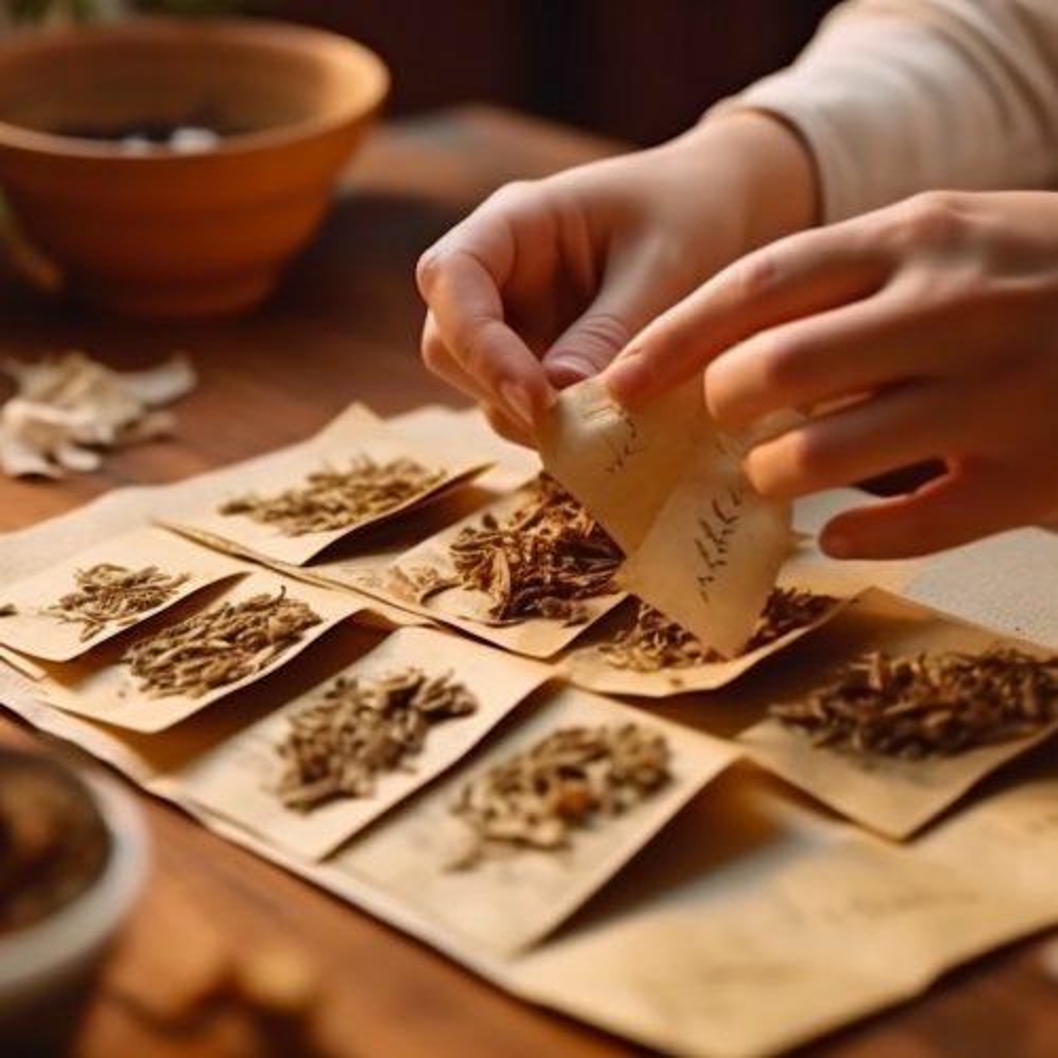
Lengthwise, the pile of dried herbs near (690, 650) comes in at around 64 mm.
